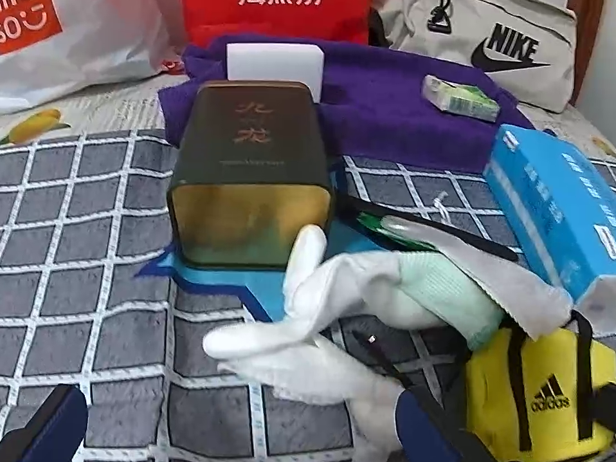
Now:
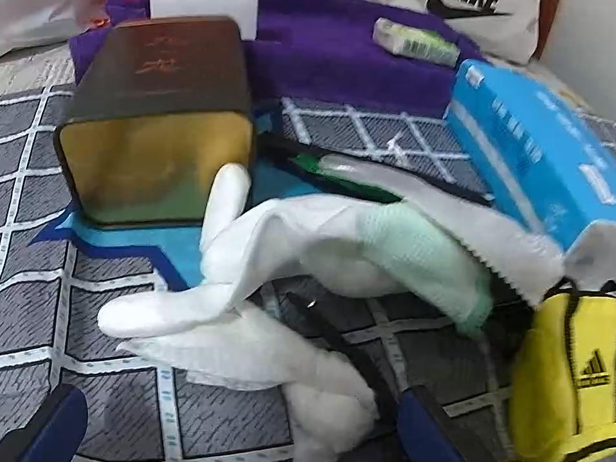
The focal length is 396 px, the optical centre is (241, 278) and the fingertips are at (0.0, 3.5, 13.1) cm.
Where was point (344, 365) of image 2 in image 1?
[397, 387]
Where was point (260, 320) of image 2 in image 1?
[331, 350]
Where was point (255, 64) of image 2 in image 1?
[325, 128]
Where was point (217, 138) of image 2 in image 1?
[298, 201]
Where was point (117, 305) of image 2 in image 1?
[220, 334]
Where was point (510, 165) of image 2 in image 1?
[537, 223]
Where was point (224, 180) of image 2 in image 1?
[306, 239]
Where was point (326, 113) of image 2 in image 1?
[382, 172]
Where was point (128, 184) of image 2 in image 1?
[219, 232]
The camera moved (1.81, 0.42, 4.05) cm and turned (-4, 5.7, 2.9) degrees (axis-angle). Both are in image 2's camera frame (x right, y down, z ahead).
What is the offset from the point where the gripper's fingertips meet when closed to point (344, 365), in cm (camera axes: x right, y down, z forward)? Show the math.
Match in image 1: (397, 387)
Lens distortion: too large to triangulate
Estimated depth ≈ 12.1 cm
Right of the camera ≈ 3.3 cm
Down from the camera ≈ 2.8 cm
Offset = (right, down, depth) − fingertips = (3.3, 2.8, 12.1) − (0.0, 3.5, 13.1) = (3.3, -0.7, -1.0) cm
Between the fingers? maybe
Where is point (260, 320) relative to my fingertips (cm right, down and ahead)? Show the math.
Match in image 1: (331, 350)
Lens distortion: too large to triangulate
Estimated depth ≈ 13.7 cm
Right of the camera = (x − centre x) × depth / focal length = (260 − 241) × 13.7 / 396 = 0.7 cm
Down from the camera = (y − centre y) × depth / focal length = (320 − 278) × 13.7 / 396 = 1.5 cm
Offset = (right, down, depth) − fingertips = (0.7, 1.5, 13.7) − (0.0, 3.5, 13.1) = (0.7, -2.0, 0.6) cm
Between the fingers? maybe
